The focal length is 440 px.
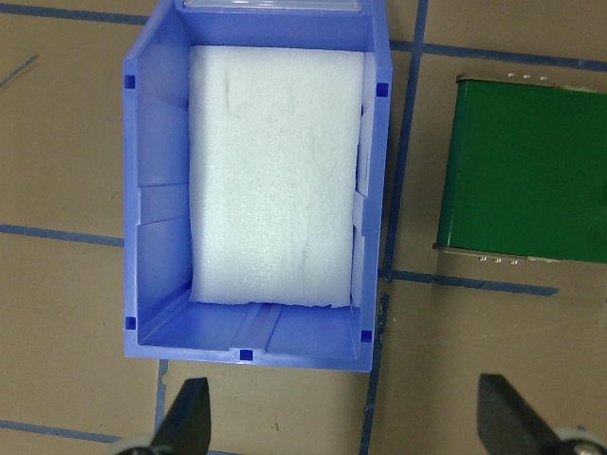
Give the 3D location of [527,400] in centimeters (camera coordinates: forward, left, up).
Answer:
(49.3, -24.9, -19.3)

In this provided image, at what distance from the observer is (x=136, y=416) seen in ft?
1.696

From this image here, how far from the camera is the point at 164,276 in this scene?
0.405 m

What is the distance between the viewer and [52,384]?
51.8 cm

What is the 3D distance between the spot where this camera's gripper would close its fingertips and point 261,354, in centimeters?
20.7

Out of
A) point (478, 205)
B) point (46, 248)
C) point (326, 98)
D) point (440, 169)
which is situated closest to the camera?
point (478, 205)

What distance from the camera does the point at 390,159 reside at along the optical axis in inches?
18.47

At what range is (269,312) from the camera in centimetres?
44.3

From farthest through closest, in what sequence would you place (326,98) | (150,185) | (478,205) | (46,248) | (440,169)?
(46,248) > (440,169) > (326,98) > (478,205) > (150,185)

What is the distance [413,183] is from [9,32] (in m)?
0.466

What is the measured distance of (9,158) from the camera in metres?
0.489

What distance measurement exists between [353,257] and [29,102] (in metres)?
0.390

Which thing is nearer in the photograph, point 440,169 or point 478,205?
point 478,205

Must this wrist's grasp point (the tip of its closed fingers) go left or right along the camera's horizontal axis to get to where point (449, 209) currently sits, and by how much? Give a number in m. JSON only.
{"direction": "right", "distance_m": 0.118}

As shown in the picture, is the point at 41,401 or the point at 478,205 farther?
the point at 41,401

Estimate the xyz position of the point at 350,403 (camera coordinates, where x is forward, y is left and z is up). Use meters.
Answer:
(0.503, -0.051, -0.199)

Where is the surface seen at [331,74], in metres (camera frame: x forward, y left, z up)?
(0.431, -0.025, 0.152)

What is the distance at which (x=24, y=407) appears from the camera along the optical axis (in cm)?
52.3

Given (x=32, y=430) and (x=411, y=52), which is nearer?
(x=411, y=52)

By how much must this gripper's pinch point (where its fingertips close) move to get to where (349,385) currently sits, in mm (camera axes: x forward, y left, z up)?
(340, -37, -120)

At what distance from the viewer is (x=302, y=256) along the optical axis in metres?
0.452

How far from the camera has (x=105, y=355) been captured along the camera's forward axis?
0.510 metres

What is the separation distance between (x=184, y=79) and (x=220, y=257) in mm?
180

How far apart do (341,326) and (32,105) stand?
40.9cm

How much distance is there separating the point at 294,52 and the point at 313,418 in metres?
0.400

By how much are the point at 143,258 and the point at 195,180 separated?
0.112 metres

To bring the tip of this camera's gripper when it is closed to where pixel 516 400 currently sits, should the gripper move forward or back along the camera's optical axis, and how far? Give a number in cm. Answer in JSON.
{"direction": "back", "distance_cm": 3.6}
